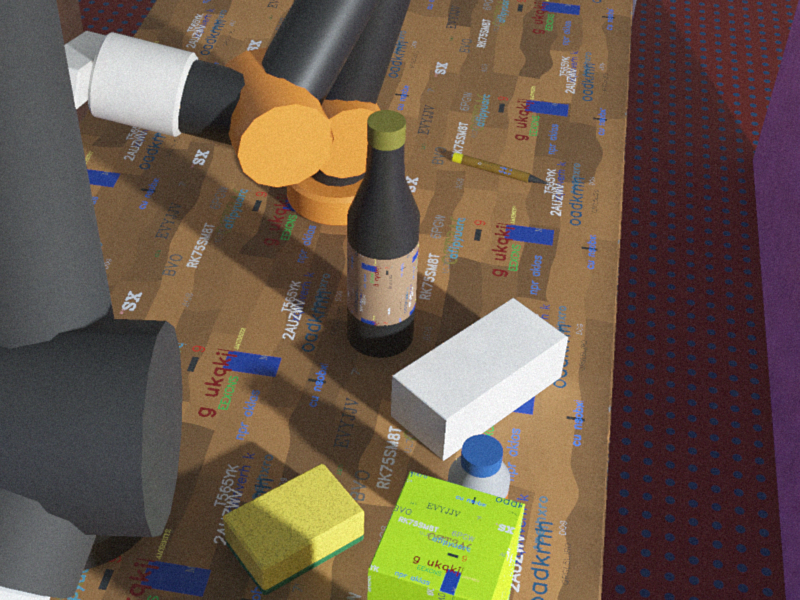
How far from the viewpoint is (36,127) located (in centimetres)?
55.9

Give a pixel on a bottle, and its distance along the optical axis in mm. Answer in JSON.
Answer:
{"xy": [382, 245], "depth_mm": 979}

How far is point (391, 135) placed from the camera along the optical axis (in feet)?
3.030

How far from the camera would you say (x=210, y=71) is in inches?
37.99

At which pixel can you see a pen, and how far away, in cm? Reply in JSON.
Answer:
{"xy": [496, 168], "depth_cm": 126.0}

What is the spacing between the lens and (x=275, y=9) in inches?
58.83

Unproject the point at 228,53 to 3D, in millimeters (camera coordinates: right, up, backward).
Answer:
(-200, 288, -1419)

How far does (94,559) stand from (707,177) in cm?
186.7

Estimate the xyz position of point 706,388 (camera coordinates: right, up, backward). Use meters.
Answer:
(0.520, -0.150, -2.061)

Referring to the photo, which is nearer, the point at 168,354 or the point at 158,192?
the point at 168,354

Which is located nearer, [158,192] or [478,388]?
[478,388]

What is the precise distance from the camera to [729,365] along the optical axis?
2103 millimetres

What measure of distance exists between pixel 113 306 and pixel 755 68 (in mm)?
2080

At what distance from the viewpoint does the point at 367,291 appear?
3.337 feet

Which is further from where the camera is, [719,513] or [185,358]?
[719,513]

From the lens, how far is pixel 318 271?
114.8 centimetres

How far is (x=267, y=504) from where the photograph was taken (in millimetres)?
906

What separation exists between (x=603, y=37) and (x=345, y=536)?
0.803 m

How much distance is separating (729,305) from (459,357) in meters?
1.331
